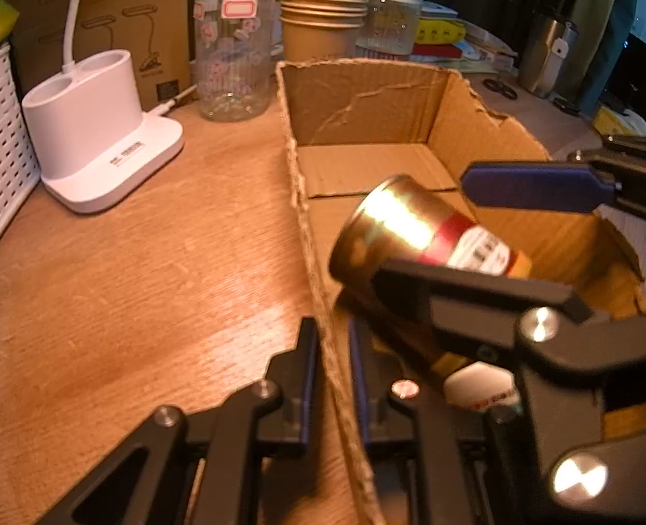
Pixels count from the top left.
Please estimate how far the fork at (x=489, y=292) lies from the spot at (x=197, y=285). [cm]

not in the image

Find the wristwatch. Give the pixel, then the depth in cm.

not found

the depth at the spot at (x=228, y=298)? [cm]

14.2

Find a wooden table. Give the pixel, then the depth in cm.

(x=124, y=288), 13.6 cm

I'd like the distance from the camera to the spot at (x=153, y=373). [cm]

11.5

